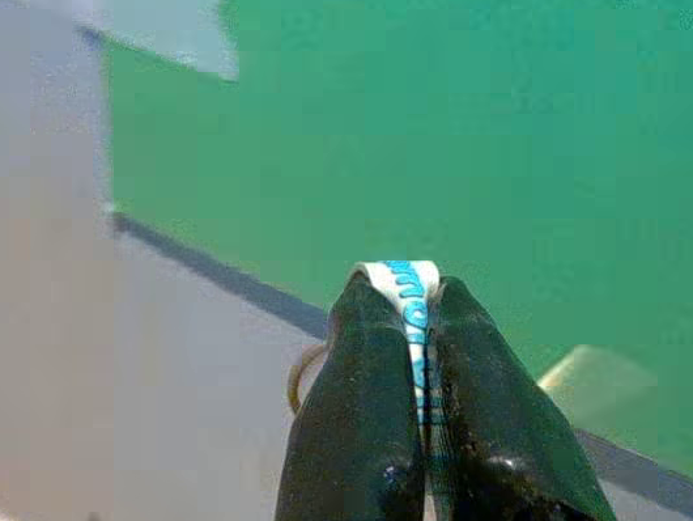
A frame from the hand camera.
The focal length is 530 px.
Query: I need to know: is pixel (255, 37) nearer the camera than pixel (268, 289) is? Reply YES or NO.
Result: YES
Query: Find the depth of pixel (524, 427). Reply in plain English.
Result: Estimated at 0.060m.
Query: depth of pixel (492, 189)
Reply in plain English.
Result: About 0.207m.
Query: In terms of distance from the camera, by what margin does pixel (249, 149) exceed pixel (430, 454)? Reply in plain English.
Result: Pixel (249, 149) sits 0.173m further back.
Query: So how far away from us is pixel (454, 382) in this picture? Reply in plain English.
Result: It's roughly 0.067m from the lens.
Query: Could you tell me how far apart pixel (492, 189) and pixel (430, 454) really are? Reply in plain English.
Result: approx 0.152m
